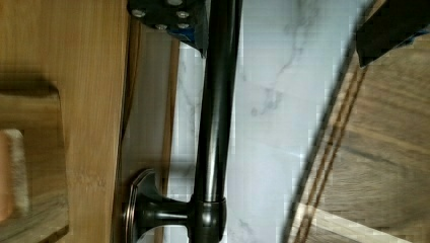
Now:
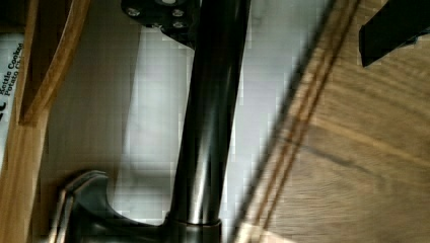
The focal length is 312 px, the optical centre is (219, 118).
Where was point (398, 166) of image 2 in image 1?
[417, 158]
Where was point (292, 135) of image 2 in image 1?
[332, 139]
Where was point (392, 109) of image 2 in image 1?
[411, 115]
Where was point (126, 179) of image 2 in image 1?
hidden
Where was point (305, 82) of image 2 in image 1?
[340, 99]
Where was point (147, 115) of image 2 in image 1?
hidden
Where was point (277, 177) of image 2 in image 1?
[322, 170]
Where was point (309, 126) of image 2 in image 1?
[345, 131]
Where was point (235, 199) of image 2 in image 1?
[292, 187]
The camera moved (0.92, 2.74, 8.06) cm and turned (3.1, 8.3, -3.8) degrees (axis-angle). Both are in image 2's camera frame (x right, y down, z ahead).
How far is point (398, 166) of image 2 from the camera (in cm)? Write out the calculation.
In image 1: (417, 158)
Lens distortion: small
Corrected for the turn = (417, 158) rotated by (-3.1, -8.3, 3.8) degrees = (357, 182)
Parallax in x = 357 - 398 = -41 px
Pixels from centre = 357 - 219 = 138 px
Depth = (focal length × move right - pixels from centre × move ahead) / parallax = (312 × 0.92 - 138 × 8.06) / (-41) = (287.04 - 1112.28) / (-41) = -825.24 / (-41) = 20.1 cm
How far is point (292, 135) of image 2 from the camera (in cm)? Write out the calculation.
In image 1: (332, 139)
Lens distortion: small
Corrected for the turn = (332, 139) rotated by (-3.1, -8.3, 3.8) degrees = (281, 161)
Parallax in y = 161 - 135 = 26 px
Pixels from centre = 161 - 118 = 43 px
Depth = (focal length × move down - pixels from centre × move ahead) / parallax = (312 × 2.74 - 43 × 8.06) / 26 = (854.88 - 346.58) / 26 = 508.3 / 26 = 19.6 cm
